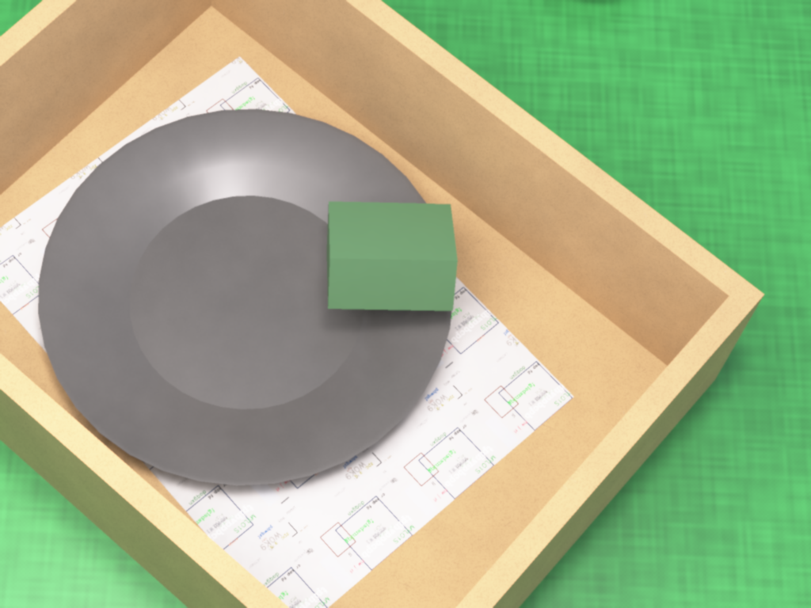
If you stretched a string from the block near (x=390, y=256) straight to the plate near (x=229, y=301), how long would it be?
11.4 cm.
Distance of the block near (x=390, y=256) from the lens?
99.0 cm.
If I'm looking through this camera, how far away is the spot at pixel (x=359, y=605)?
98.6 cm.
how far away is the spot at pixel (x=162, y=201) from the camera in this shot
107.0 cm.
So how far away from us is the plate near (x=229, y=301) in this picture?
105.1 cm.
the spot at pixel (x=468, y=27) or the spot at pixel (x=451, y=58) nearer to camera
The spot at pixel (x=451, y=58).
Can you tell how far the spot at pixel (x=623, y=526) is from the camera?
101.7 cm.
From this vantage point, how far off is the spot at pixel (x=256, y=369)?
103.4 cm.
